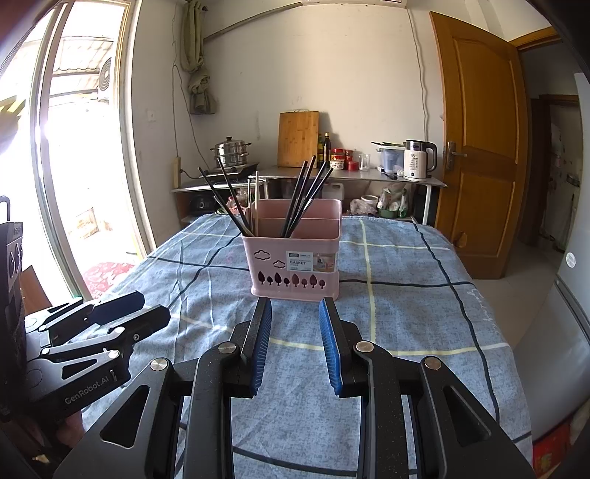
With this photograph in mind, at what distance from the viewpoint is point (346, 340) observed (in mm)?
85

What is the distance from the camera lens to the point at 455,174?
111.1cm

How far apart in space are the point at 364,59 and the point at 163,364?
1911 millimetres

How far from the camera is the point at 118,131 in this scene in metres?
1.003

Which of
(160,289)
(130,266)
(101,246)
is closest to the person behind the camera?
(160,289)

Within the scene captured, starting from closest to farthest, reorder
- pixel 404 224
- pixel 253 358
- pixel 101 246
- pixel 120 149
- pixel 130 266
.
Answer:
pixel 253 358 < pixel 404 224 < pixel 120 149 < pixel 130 266 < pixel 101 246

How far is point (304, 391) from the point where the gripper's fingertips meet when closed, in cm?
15.1

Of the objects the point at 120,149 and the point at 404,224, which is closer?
the point at 404,224

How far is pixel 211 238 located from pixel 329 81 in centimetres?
150.3

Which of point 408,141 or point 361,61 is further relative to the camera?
point 361,61

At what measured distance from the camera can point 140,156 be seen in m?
1.157

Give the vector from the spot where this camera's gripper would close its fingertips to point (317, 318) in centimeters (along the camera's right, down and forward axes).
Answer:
(3.4, 6.7, 19.0)

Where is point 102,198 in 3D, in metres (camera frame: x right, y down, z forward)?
(-2.816, -0.724, 2.395)

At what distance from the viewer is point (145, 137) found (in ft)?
3.763

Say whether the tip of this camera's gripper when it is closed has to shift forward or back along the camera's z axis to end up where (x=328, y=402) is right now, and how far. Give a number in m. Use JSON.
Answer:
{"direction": "forward", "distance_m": 0.071}

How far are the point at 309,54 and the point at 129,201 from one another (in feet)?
5.554

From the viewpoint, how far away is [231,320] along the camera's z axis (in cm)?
32.0

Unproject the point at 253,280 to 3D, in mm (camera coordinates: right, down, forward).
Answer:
(-68, 55, 374)

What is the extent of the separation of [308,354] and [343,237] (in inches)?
13.68

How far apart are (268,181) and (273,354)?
4.176ft

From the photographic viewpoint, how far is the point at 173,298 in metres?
0.368

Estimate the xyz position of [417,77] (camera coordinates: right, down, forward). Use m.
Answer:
(0.924, -1.266, 1.143)

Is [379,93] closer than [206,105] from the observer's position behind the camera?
Yes

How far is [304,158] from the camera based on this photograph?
159.2 cm

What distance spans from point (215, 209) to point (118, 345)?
5.309 ft

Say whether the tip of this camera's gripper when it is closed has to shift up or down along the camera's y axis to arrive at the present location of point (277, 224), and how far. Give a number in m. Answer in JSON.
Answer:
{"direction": "up", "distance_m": 0.074}

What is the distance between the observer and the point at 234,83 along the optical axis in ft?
4.849
